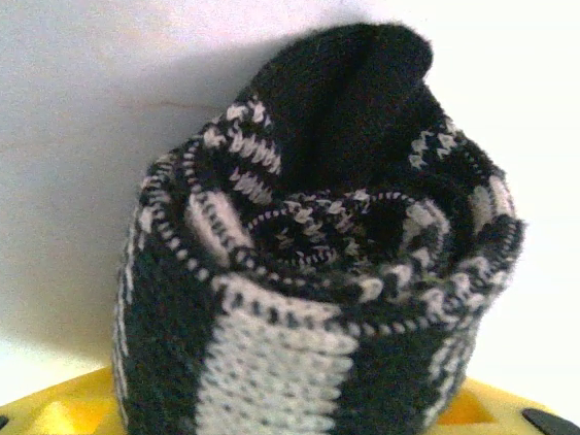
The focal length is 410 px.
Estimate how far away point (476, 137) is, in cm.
8.0
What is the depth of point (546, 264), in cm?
12.9
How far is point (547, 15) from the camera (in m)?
0.07
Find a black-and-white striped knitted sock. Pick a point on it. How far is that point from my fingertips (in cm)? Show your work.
Where the fingertips would meet: at (261, 369), depth: about 9.4 cm
Black-and-white striped knitted sock: at (323, 244), depth: about 6.3 cm
Ahead = object depth - fingertip depth = 6.3 - 9.4 = -3.1 cm
Right of the fingertips: about 0.9 cm
Down from the fingertips: about -3.1 cm
Distance = sqrt(ahead^2 + right^2 + down^2) = sqrt((-3.1)^2 + 0.9^2 + (-3.1)^2) = 4.5 cm
